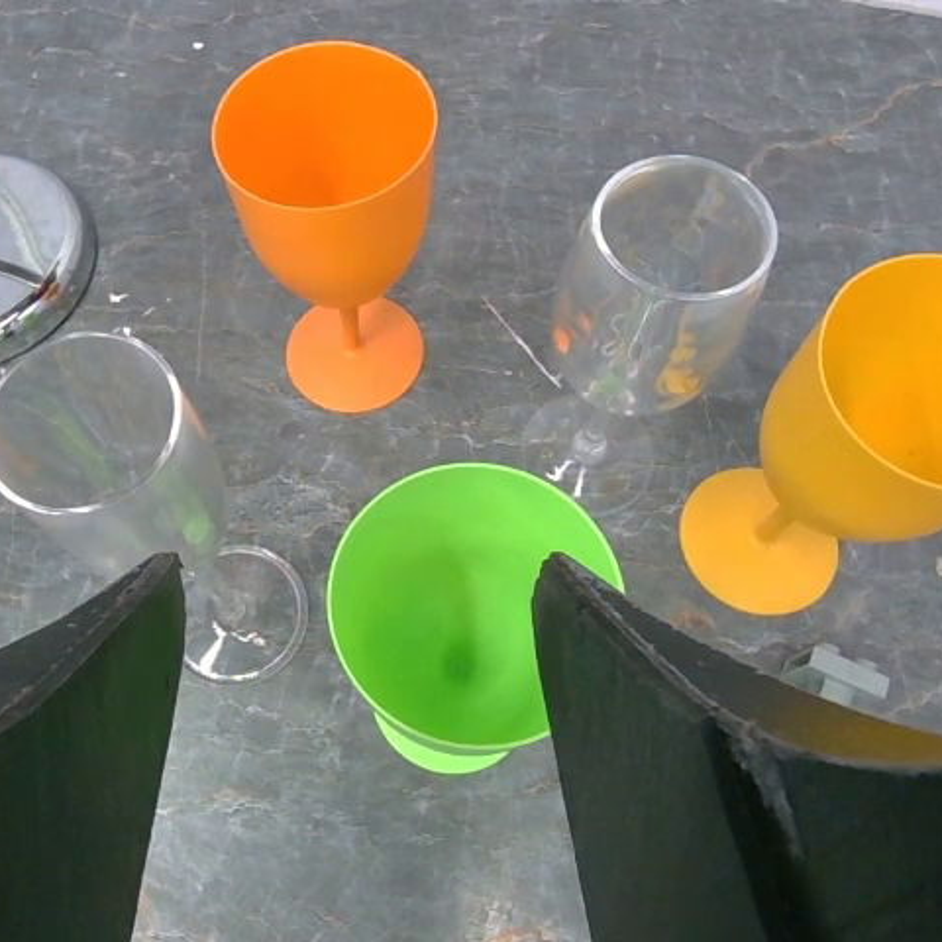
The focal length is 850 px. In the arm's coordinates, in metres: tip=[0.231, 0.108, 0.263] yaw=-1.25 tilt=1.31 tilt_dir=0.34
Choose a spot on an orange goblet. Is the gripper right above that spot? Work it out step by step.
Orange goblet: pixel (326, 116)
Going straight down, the gripper lands at: (385, 682)
Gap right in the picture ~ -0.023 m
Gap up in the picture ~ 0.231 m
Picture right, in the arm's axes = (cos(yaw), sin(yaw)) = (cos(-1.25), sin(-1.25)) = (0.315, -0.949)
Picture up, in the arm's axes = (-sin(yaw), cos(yaw)) = (0.949, 0.315)
Move = gap right * picture right + gap up * picture up = -0.023 * (0.315, -0.949) + 0.231 * (0.949, 0.315) = (0.212, 0.095) m
Goal = tip + move = (0.231, 0.108) + (0.212, 0.095) = (0.443, 0.203) m
Length of the move = sqrt(0.212**2 + 0.095**2) = 0.232 m
Lined up (within 0.02 m)? 0.232 >= 0.02, so no
